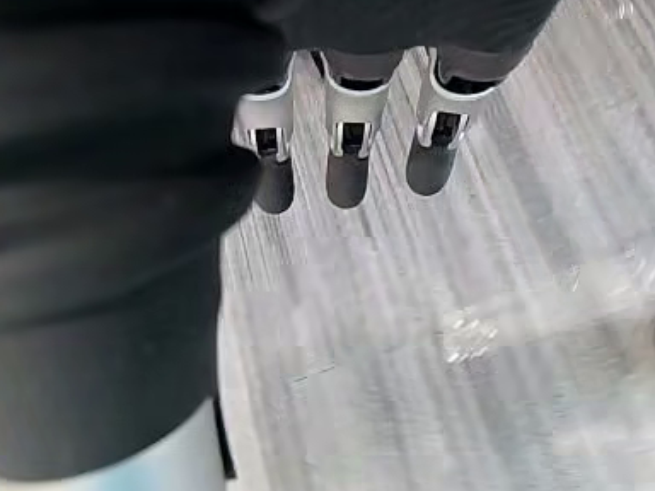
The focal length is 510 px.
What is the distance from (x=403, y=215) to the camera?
641 millimetres

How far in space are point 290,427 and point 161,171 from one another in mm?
651

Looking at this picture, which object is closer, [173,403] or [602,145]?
[173,403]

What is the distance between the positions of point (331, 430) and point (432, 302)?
19.8 cm

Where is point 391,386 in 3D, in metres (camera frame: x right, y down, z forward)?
(0.074, 0.164, 0.608)

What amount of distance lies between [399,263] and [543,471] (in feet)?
0.86

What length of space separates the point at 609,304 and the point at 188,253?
0.56m

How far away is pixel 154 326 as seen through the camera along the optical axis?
0.06 meters

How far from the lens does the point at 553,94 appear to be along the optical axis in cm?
59.0

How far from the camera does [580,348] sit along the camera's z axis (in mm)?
530

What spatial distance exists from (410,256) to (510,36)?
552mm

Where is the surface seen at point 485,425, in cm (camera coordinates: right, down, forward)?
(16.6, 19.0, 55.4)

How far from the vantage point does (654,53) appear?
0.55 meters

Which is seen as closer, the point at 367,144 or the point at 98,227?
the point at 98,227

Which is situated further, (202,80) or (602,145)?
(602,145)

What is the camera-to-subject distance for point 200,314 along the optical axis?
0.06 m

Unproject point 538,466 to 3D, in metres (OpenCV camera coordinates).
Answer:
(0.210, 0.220, 0.526)

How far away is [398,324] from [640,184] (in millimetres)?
297

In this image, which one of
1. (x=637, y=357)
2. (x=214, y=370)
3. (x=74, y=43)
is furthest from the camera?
(x=637, y=357)

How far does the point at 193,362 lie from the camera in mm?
61

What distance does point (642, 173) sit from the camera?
53.5cm

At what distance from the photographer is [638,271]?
521 mm

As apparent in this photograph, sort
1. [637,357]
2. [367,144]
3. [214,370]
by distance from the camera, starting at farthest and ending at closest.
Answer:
1. [637,357]
2. [367,144]
3. [214,370]
